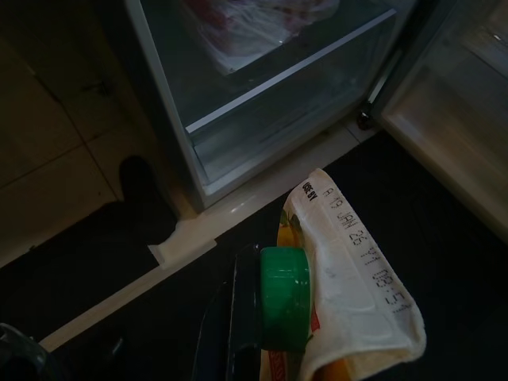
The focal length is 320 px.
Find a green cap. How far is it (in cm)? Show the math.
Location: (284, 266)
Edge pixels: (285, 247), (285, 350)
Span in the image = 350 - 247 = 103 px
Actual span ≈ 2.6 cm
Distance = focal length · actual span / span in the image = 320 · 2.6 / 103 = 8.1 cm
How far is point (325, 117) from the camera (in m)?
0.763
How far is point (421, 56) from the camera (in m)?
0.580
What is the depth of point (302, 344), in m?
0.079
